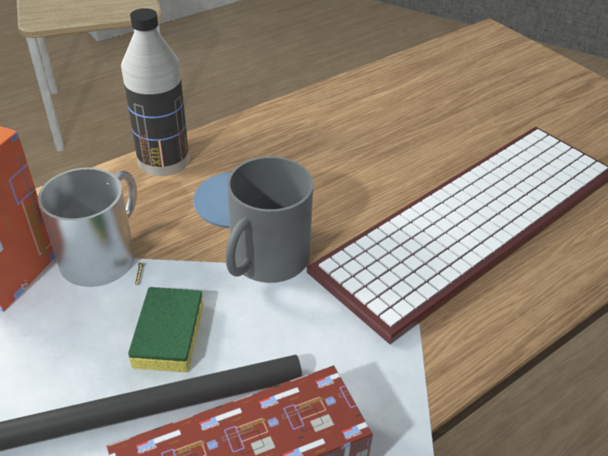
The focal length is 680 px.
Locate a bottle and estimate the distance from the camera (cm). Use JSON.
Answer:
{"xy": [154, 98], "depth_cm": 80.8}

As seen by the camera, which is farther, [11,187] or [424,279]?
[424,279]

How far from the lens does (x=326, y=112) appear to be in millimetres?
1006

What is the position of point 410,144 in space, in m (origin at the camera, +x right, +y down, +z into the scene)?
(0.150, -0.117, 0.955)

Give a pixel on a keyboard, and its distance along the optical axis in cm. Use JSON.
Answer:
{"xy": [457, 232], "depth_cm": 80.3}

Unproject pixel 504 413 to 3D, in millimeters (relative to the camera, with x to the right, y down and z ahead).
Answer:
(494, 456, 1682)

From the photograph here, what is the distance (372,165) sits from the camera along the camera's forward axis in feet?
3.014

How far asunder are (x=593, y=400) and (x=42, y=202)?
4.897ft

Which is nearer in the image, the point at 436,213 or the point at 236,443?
the point at 236,443

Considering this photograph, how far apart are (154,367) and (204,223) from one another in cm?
21.6

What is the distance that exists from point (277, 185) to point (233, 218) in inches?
3.16

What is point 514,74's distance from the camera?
3.616 ft

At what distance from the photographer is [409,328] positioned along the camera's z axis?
711 millimetres

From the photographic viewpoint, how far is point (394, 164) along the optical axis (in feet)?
3.023

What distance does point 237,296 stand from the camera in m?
0.743

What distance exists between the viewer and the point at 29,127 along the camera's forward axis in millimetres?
2483

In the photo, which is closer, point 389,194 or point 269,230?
point 269,230

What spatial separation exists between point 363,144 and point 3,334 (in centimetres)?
51.7

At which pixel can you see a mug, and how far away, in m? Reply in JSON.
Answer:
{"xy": [269, 232], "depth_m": 0.705}

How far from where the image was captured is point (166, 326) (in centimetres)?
67.9
